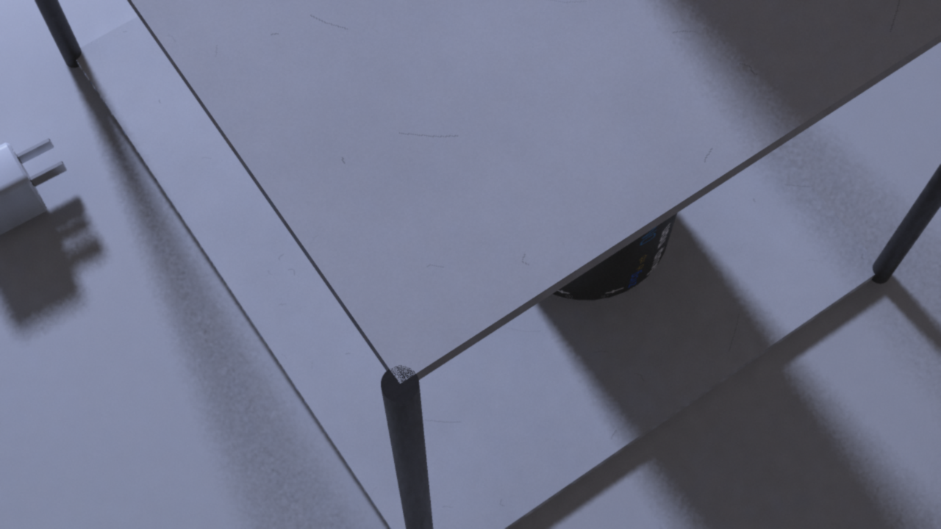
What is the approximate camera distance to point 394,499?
0.574m

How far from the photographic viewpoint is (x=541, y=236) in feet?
1.140

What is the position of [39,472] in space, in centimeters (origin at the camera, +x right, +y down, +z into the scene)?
(-17.4, 8.4, 58.3)

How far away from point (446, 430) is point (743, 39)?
0.261 m

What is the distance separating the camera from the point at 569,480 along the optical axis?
577 millimetres

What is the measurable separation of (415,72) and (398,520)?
25.4 centimetres

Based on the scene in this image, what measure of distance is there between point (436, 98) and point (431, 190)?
26 mm

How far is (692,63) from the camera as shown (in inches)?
14.41

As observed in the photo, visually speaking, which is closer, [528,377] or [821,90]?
[821,90]

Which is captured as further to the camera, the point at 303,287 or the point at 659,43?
the point at 303,287

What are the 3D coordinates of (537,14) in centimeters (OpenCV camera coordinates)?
(1.7, -6.4, 37.2)

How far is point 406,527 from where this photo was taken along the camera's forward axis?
0.460 meters

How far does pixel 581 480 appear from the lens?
58.3 cm

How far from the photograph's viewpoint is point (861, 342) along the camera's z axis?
60.6cm

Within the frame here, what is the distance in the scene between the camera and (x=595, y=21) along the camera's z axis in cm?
37.1

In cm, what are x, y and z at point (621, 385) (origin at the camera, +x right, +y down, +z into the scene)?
(6.2, 4.9, 59.2)

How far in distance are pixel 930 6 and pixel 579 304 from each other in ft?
0.846

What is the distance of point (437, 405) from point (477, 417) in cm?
1.7

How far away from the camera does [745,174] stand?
62.9cm

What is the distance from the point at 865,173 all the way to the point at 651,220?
1.039ft
